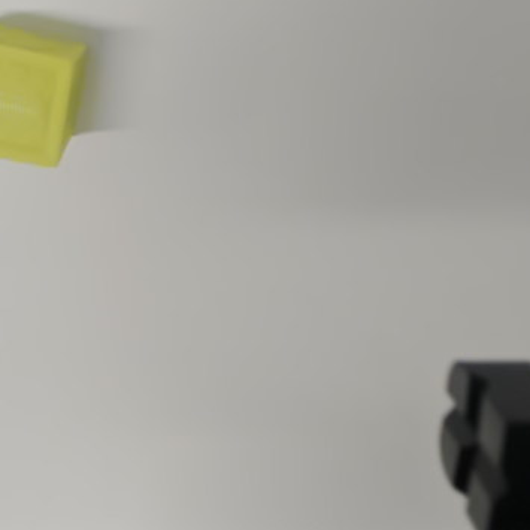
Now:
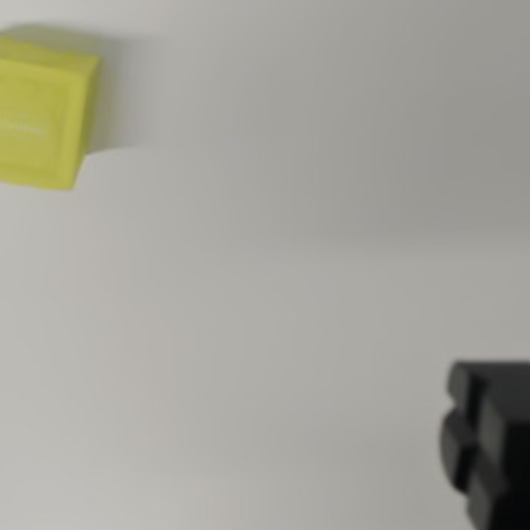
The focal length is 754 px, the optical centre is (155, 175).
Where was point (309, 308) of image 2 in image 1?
[279, 283]
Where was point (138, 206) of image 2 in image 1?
[121, 185]
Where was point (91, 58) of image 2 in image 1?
[79, 46]
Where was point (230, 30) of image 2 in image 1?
[209, 22]
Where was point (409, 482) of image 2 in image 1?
[369, 449]
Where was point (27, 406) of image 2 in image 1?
[14, 369]
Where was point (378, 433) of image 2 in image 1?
[341, 402]
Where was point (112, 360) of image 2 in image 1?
[95, 328]
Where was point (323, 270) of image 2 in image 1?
[292, 249]
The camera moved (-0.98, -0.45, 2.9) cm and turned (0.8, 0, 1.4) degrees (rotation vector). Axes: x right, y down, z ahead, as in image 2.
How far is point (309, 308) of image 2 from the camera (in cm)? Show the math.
Same point in image 1: (279, 283)
Lens distortion: small
With the camera's turn undone = (279, 283) rotated by (-0.8, 0, -1.4) degrees = (282, 291)
Shift in x = 282 - 309 = -27 px
Pixels from centre = 282 - 155 = 127 px
Depth = (focal length · move right - pixels from centre · move ahead) / shift = (754 · (-0.98) - 127 · 2.9) / (-27) = (-738.92 - 368.3) / (-27) = -1107.22 / (-27) = 41.0 cm
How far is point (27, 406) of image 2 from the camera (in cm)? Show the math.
Same point in image 1: (14, 369)
Lens distortion: small
With the camera's turn undone = (14, 369) rotated by (-0.8, 0, -1.4) degrees = (18, 384)
Shift in y = 384 - 406 = -22 px
Pixels from centre = 384 - 175 = 209 px
Depth = (focal length · move down - pixels from centre · move ahead) / shift = (754 · (-0.45) - 209 · 2.9) / (-22) = (-339.3 - 606.1) / (-22) = -945.4 / (-22) = 43.0 cm
